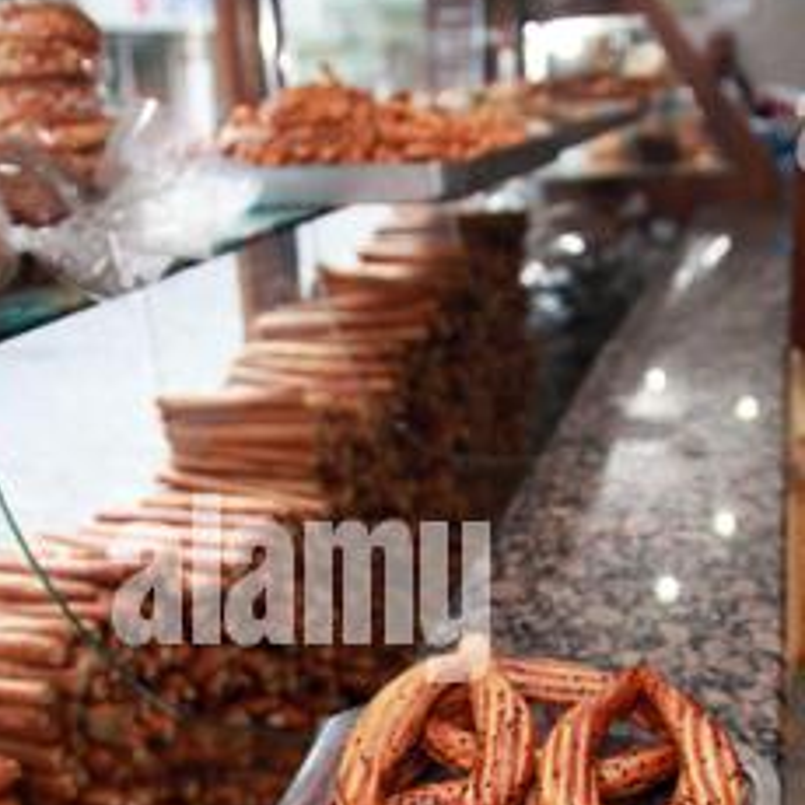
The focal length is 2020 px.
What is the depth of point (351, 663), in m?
1.700
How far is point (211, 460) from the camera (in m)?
1.685
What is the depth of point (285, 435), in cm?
176.9
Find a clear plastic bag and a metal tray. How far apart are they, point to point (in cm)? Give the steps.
Clear plastic bag: pixel (113, 201), depth ~ 157.2 cm
Metal tray: pixel (428, 173), depth ~ 174.3 cm
Gap across the image ~ 26.3 cm
Depth gap = 174.3 - 157.2 = 17.1 cm
Straight-line distance = sqrt(gap across the image**2 + depth gap**2) = sqrt(26.3**2 + 17.1**2) = 31.4 cm
